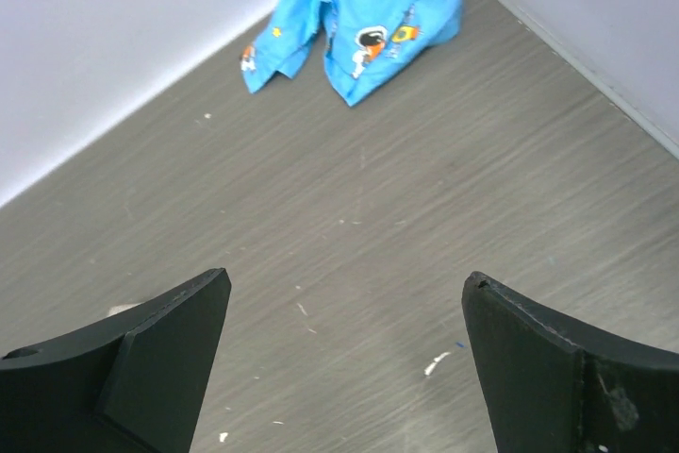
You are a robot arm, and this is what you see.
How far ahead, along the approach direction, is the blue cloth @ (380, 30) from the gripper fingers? 414 mm or so.
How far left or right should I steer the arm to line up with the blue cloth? Roughly 41 mm right for the blue cloth.
